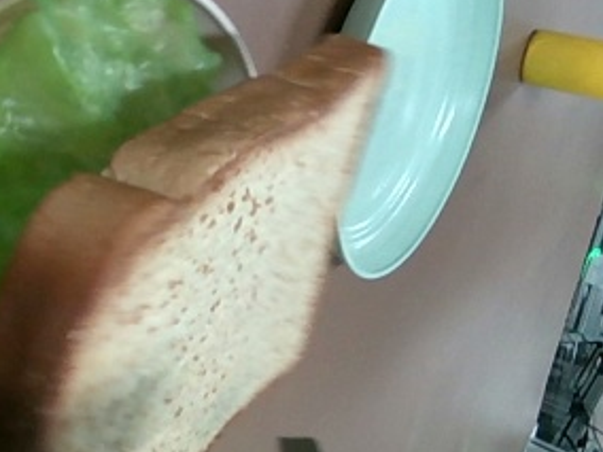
Query: which is deeper the spot at pixel [506, 397] or the spot at pixel [149, 122]
Answer in JSON.
Result: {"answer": "spot at pixel [506, 397]"}
Query: distance camera the spot at pixel [466, 429]
Use cm. Answer in JSON.
Result: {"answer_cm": 103}
Query: How much greater is the camera distance to the spot at pixel [345, 242] than to the spot at pixel [330, 141]? Use cm. Answer in JSON.
Result: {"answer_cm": 24}
Query: What's farther from the viewpoint: the spot at pixel [546, 168] or the spot at pixel [20, 406]? Answer in JSON.
Result: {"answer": "spot at pixel [546, 168]"}
